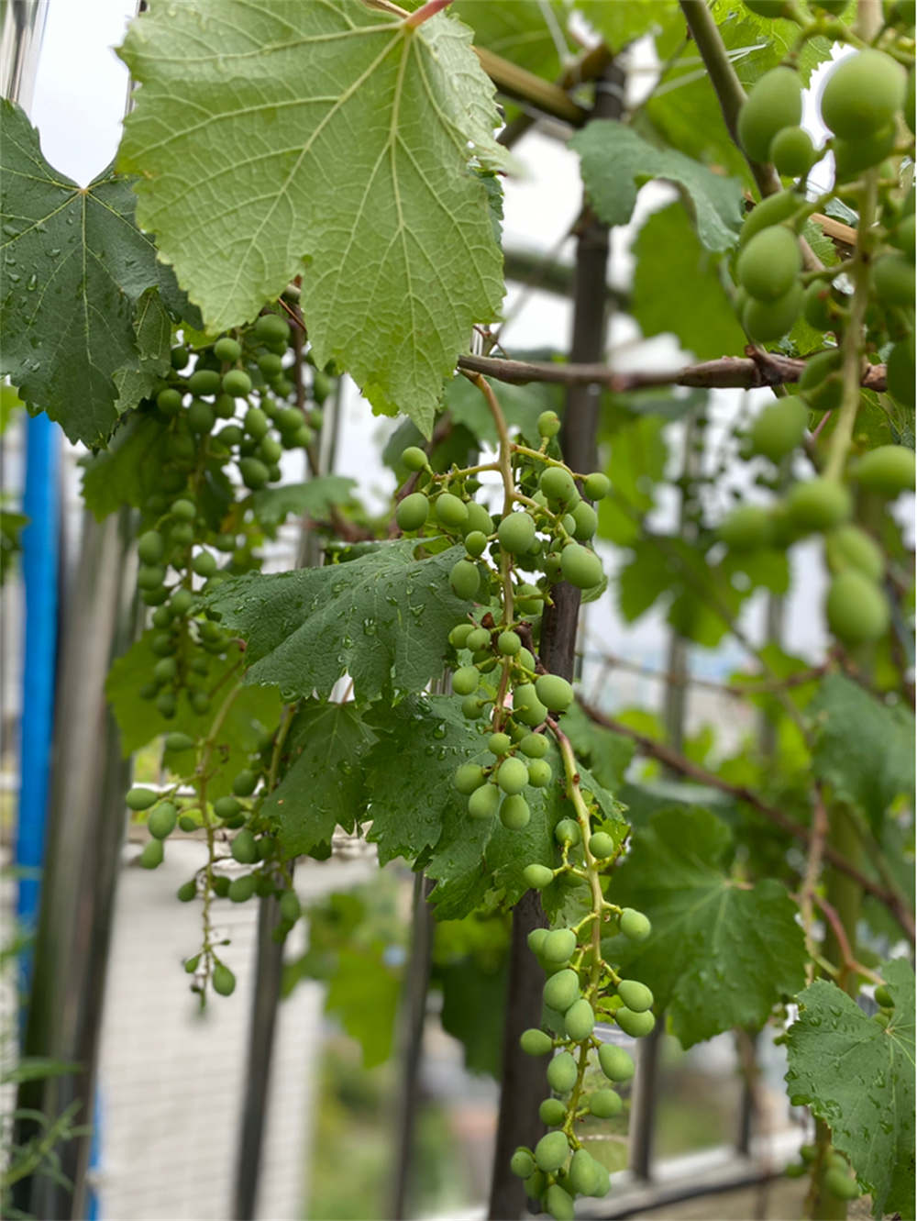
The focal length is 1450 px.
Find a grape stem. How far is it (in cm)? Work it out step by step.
Pixel: (854, 331)
Edges: (836, 478), (873, 170)
Apparent size = sqrt((873 - 836)**2 + (478 - 170)**2) = 310 px
Actual size ~ 4.9 cm
Depth = focal length * actual size / apparent size = 1450 * 4.9 / 310 = 22.9 cm
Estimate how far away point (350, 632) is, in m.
0.32
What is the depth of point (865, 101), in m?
0.24
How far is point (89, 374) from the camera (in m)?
0.34
